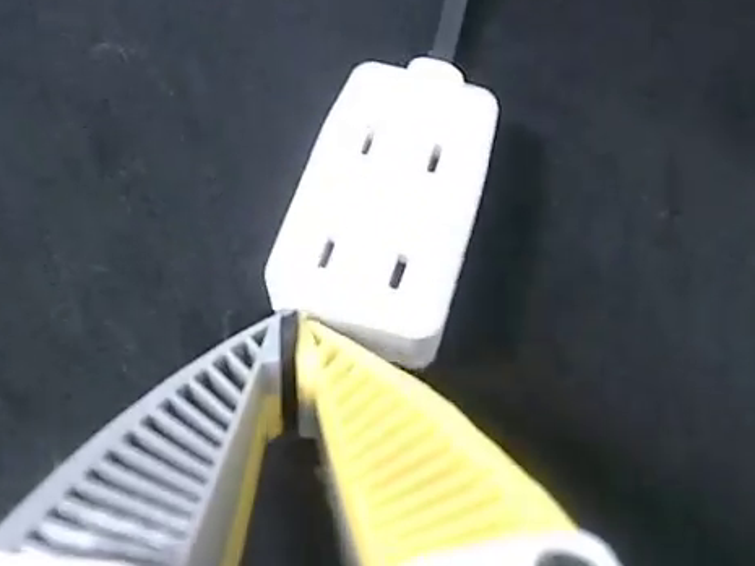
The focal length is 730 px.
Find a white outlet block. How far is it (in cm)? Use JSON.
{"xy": [387, 208], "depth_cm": 13.1}
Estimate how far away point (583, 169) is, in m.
0.15
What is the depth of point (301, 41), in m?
0.17
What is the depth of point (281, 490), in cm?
12.5
